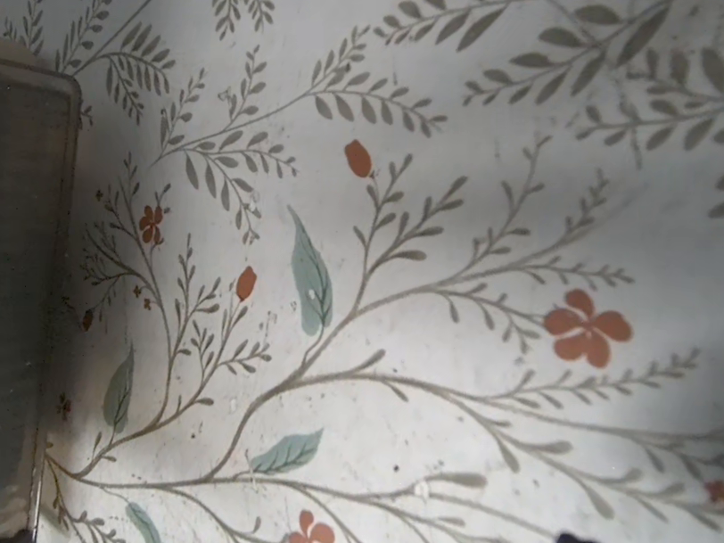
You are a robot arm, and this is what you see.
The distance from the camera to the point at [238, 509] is 0.180 metres.
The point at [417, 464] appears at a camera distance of 0.148 metres.
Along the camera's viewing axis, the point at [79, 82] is 0.220 metres out.
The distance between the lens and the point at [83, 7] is 0.218 metres.
